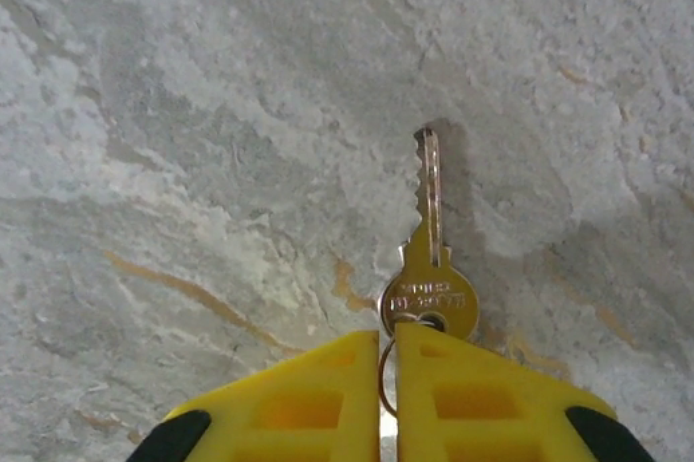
Moving straight along its axis, the tool tip reaches the level of the key @ (x=430, y=237) after 11 millimetres.
In the gripper's frame, the key @ (x=430, y=237) sits relative to its pointing line, up or down, at 18 millimetres up.
